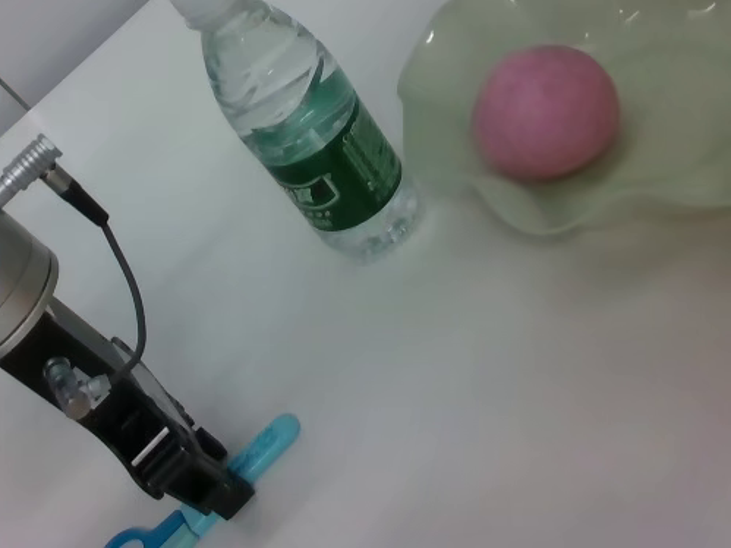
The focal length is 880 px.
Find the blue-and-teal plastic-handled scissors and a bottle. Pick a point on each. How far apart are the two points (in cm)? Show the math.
Blue-and-teal plastic-handled scissors: pixel (185, 525), depth ≈ 41.0 cm
Bottle: pixel (286, 97), depth ≈ 40.3 cm
Gap in the image plane ≈ 20.1 cm
Depth gap = 41.0 − 40.3 = 0.7 cm
Distance = √(gap in the image plane² + depth gap²) = √(20.1² + 0.7²) = 20.1 cm
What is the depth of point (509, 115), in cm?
40.6
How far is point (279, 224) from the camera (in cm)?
53.0
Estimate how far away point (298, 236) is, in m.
0.51
